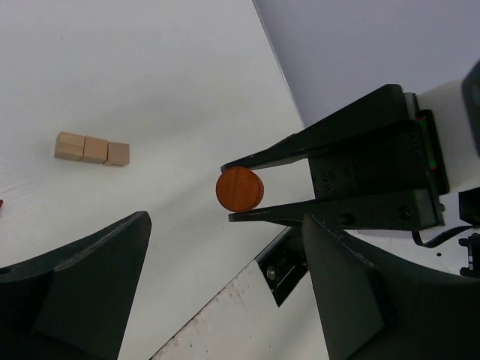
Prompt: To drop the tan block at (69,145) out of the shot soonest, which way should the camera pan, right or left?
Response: right

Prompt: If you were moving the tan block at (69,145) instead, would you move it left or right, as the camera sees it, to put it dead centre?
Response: right

